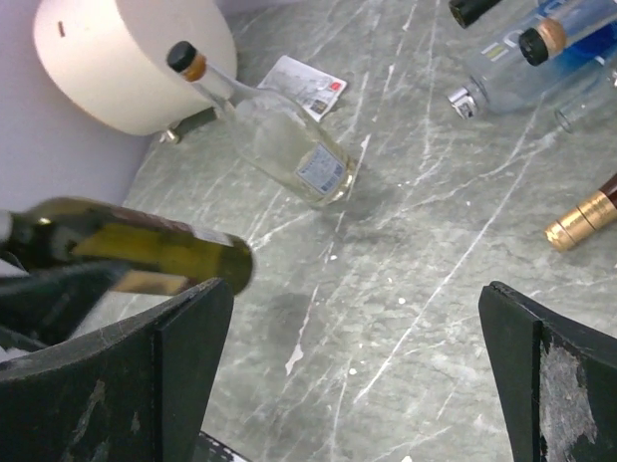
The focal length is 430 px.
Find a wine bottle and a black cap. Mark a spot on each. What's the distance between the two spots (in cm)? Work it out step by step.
Wine bottle: at (74, 229), depth ≈ 31.6 cm
Black cap: at (532, 45), depth ≈ 32.5 cm
Difference across the image ≈ 36.9 cm
Depth difference = 32.5 − 31.6 = 0.9 cm
Straight-line distance = √(difference across the image² + depth difference²) = √(36.9² + 0.9²) = 36.9 cm
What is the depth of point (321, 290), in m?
0.532
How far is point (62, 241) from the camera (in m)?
0.312
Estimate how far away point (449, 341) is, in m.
0.438
